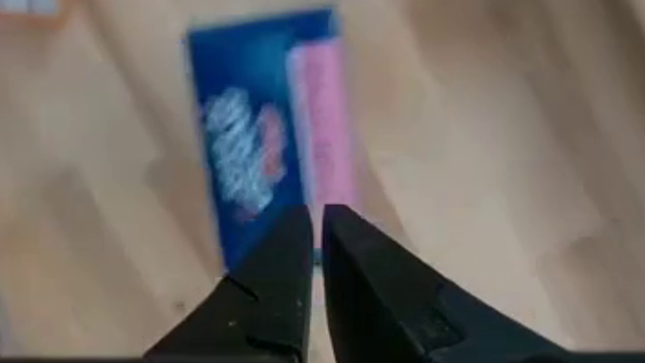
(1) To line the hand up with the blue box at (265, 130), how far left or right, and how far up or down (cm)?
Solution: Go 1.1 cm left and 0.1 cm up.
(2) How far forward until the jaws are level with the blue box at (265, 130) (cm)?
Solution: 5.4 cm ahead.
